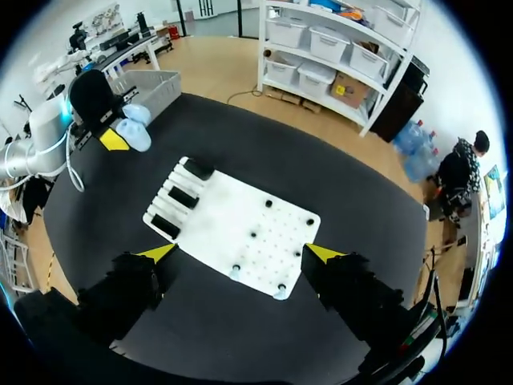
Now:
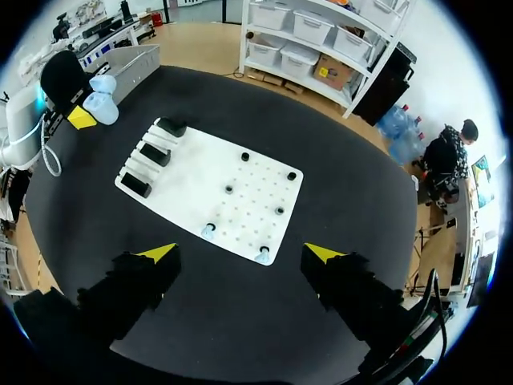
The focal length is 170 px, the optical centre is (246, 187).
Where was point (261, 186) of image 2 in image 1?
[283, 231]
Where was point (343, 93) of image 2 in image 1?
[360, 111]
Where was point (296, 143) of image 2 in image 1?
[316, 187]
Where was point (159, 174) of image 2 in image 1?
[187, 216]
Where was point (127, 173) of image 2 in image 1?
[156, 215]
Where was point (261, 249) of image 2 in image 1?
[279, 286]
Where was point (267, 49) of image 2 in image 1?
[284, 67]
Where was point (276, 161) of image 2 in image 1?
[296, 207]
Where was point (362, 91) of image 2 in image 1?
[378, 109]
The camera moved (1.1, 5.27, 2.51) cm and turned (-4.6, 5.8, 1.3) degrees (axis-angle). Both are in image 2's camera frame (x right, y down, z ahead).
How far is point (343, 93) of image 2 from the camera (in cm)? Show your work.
Match in image 1: (360, 111)
Lens distortion: too large to triangulate
Depth by eye ≈ 128.5 cm
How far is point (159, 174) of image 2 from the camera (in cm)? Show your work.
Match in image 1: (187, 216)
Lens distortion: too large to triangulate
Depth by eye ≈ 25.1 cm
